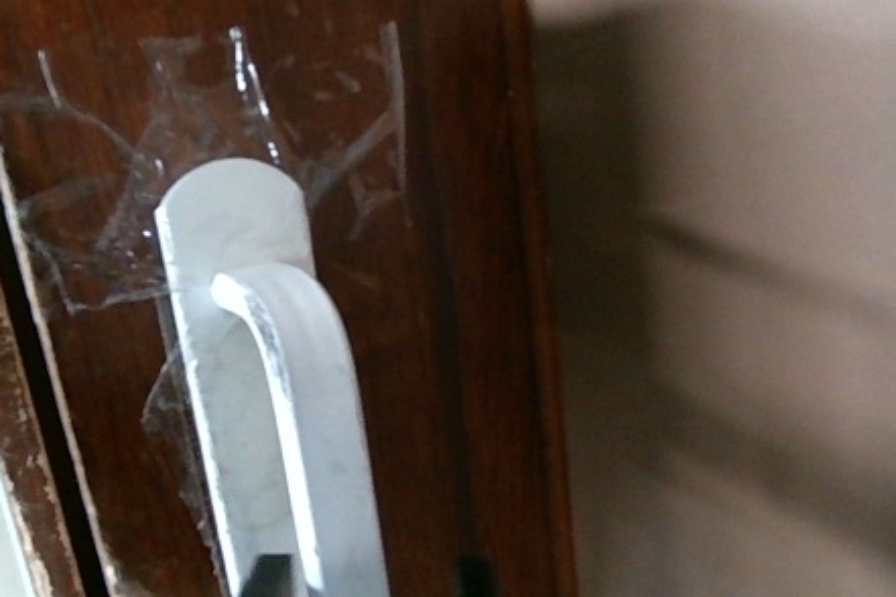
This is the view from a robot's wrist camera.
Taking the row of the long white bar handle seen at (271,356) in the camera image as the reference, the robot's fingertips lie below it.
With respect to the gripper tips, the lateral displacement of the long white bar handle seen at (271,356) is 1.4 centimeters left.
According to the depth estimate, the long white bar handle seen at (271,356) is 13.9 centimeters from the camera.
